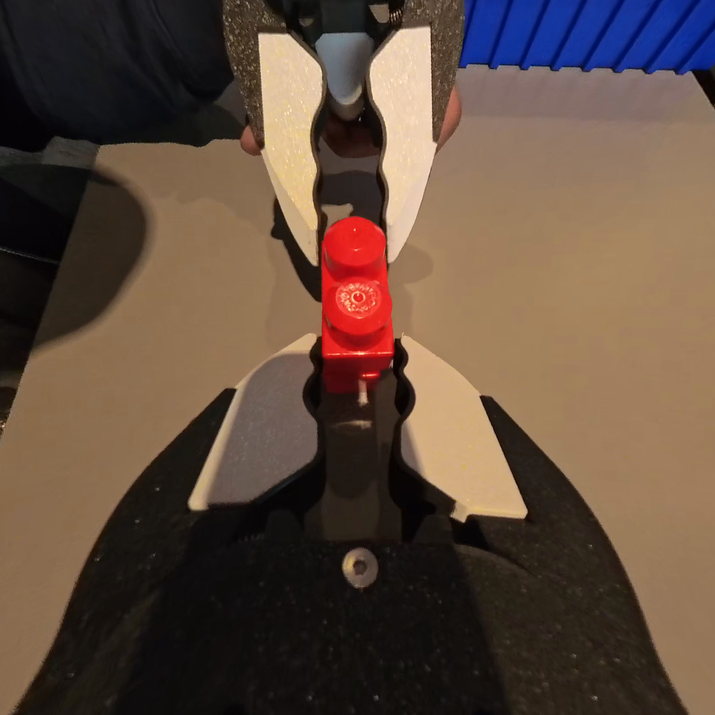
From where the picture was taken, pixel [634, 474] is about 0.185 m away.
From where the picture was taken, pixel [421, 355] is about 0.114 m away.
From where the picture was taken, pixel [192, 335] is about 0.212 m away.
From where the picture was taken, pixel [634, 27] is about 0.280 m away.
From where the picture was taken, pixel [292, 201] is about 0.142 m away.
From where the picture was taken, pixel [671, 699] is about 0.042 m away.
